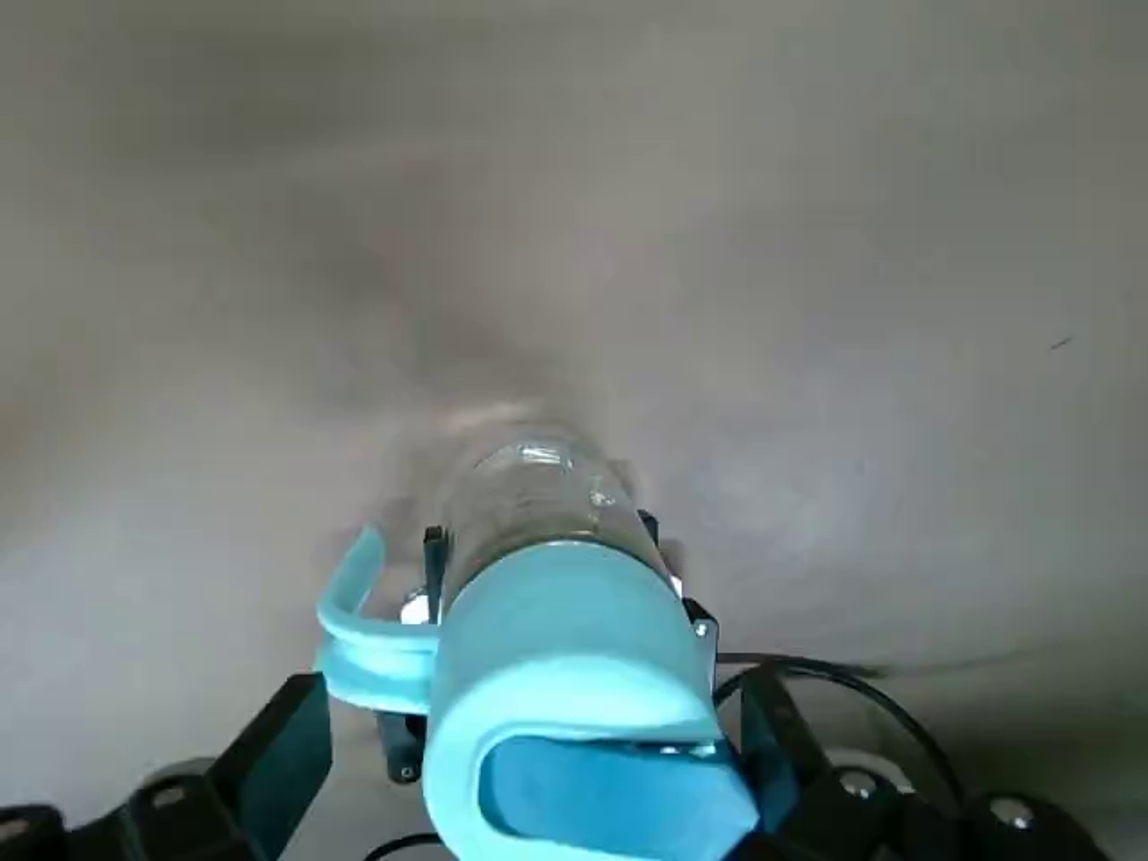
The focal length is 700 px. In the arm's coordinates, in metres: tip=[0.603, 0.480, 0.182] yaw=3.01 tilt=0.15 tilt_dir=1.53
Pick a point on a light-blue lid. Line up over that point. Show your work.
Light-blue lid: pixel (565, 702)
Where the gripper would land: (538, 676)
Gap right in the picture ~ 0.006 m
Gap up in the picture ~ 0.010 m, ignoring height (the point only appears below the landing spot because of the viewpoint)
Picture right, in the arm's axes = (cos(yaw), sin(yaw)) = (cos(3.01), sin(3.01)) = (-0.991, 0.131)
Picture up, in the arm's axes = (-sin(yaw), cos(yaw)) = (-0.131, -0.991)
Move = gap right * picture right + gap up * picture up = 0.006 * (-0.991, 0.131) + 0.010 * (-0.131, -0.991) = (-0.007, -0.009) m
New position = tip + move = (0.603, 0.480) + (-0.007, -0.009) = (0.596, 0.471) m
Distance to move = sqrt((-0.007)**2 + (-0.009)**2) = 0.011 m
Lined up before moving (within 0.02 m)? 0.011 < 0.02, so yes
